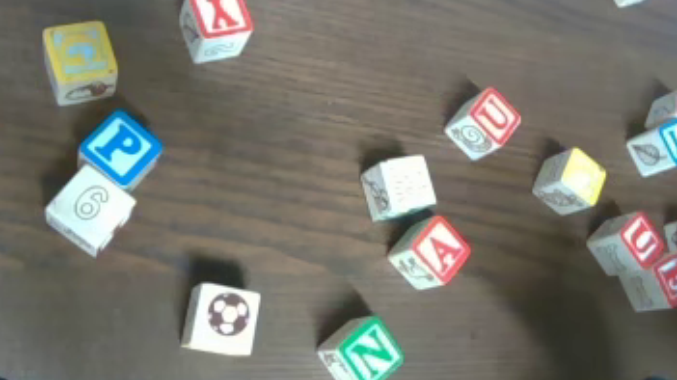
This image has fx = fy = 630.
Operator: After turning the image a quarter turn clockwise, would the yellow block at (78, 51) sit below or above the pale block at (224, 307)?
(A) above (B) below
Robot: A
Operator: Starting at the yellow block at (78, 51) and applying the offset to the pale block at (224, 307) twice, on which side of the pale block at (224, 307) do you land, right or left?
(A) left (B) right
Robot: B
